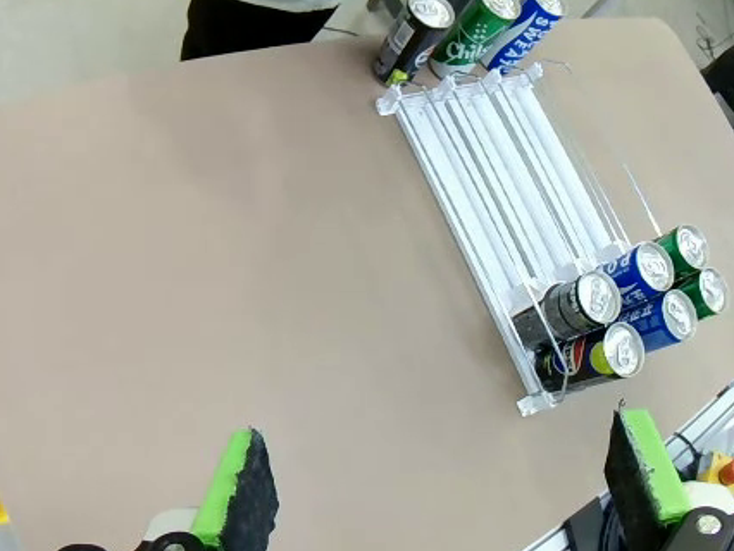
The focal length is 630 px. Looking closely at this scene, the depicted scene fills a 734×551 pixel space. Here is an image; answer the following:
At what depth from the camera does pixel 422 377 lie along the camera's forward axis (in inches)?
23.50

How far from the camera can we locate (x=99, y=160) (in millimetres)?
541

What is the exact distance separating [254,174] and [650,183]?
22.23 inches

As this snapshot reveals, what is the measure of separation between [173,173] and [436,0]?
1.058ft

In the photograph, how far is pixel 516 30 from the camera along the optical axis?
69.5 cm

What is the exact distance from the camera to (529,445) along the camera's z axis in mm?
618

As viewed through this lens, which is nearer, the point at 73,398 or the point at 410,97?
the point at 73,398

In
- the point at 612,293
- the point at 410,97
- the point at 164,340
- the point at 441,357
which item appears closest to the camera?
the point at 164,340

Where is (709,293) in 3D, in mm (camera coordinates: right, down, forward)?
(357, 21, 587)

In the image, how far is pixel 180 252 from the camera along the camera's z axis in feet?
1.793

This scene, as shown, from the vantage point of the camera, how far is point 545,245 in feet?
2.294

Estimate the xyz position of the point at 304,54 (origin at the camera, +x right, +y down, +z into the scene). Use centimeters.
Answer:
(-7.1, -24.5, 66.3)

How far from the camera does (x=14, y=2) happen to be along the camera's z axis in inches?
58.75

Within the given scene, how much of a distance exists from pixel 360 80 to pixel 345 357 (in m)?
0.314

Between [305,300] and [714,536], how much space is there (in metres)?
0.505

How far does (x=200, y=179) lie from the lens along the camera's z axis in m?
0.574

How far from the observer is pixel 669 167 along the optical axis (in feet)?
2.807

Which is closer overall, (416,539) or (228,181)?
(416,539)

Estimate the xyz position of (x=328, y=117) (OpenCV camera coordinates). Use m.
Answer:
(-0.042, -0.167, 0.648)

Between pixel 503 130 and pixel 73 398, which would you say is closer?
pixel 73 398

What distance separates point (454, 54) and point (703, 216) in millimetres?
475

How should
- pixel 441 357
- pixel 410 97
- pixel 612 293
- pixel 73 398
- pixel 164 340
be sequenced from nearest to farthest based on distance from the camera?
pixel 73 398 < pixel 164 340 < pixel 612 293 < pixel 441 357 < pixel 410 97

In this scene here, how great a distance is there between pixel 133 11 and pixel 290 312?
4.838ft
